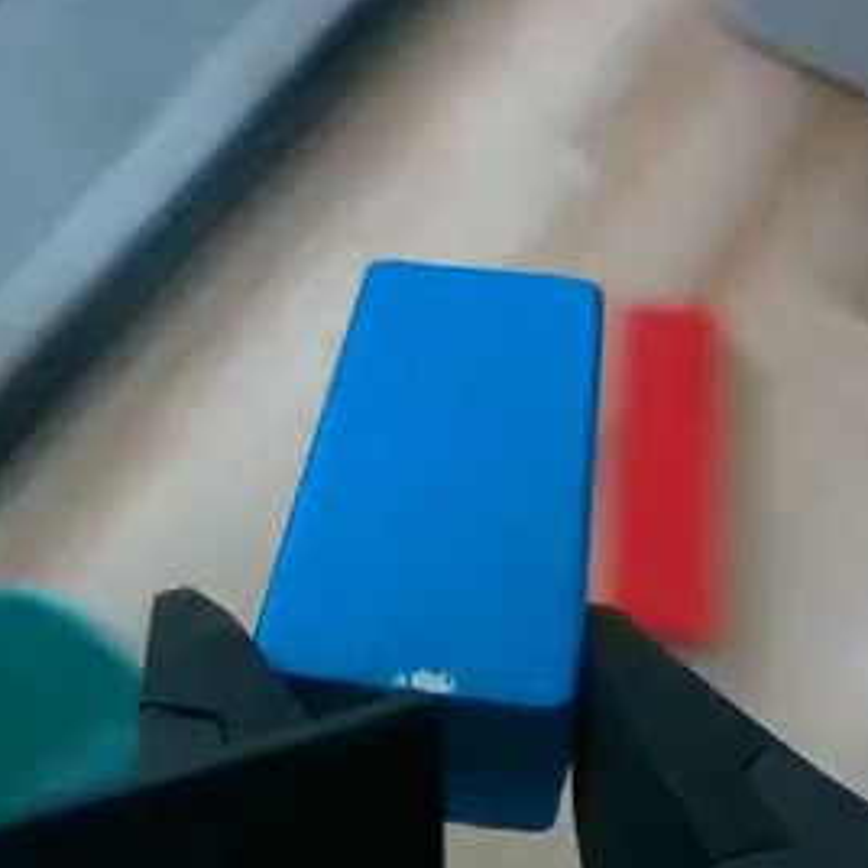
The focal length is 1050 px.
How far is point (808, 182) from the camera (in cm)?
30.7
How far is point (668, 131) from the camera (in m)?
0.322
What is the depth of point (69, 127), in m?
1.514
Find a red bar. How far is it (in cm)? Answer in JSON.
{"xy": [668, 425], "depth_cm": 27.2}
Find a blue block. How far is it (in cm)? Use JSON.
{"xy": [425, 600], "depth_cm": 9.4}
